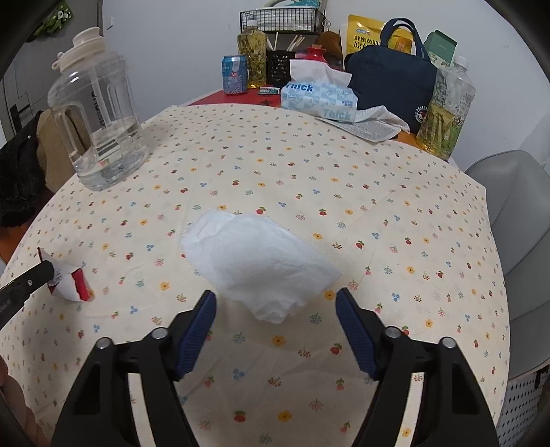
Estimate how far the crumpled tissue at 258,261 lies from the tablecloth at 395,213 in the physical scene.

15.5 centimetres

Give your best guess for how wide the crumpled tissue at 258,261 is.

5.9 centimetres

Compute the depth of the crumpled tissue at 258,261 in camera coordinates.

12.9 centimetres

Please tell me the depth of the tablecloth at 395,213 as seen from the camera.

19.3 centimetres

